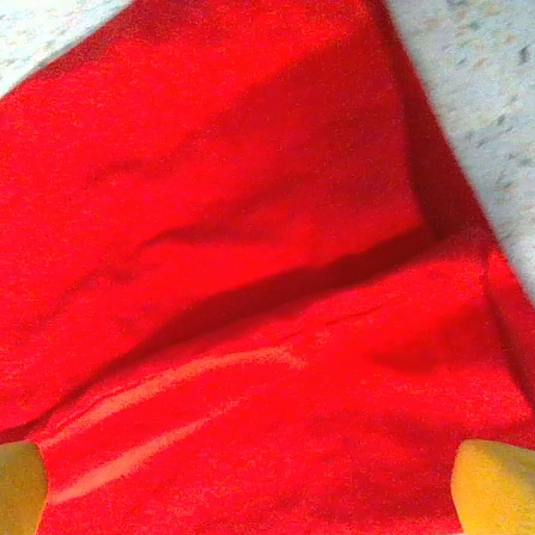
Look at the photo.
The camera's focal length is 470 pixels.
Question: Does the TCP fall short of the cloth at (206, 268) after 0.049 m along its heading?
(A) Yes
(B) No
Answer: (A) Yes

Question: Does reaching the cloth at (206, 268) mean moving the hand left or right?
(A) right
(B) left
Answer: (B) left

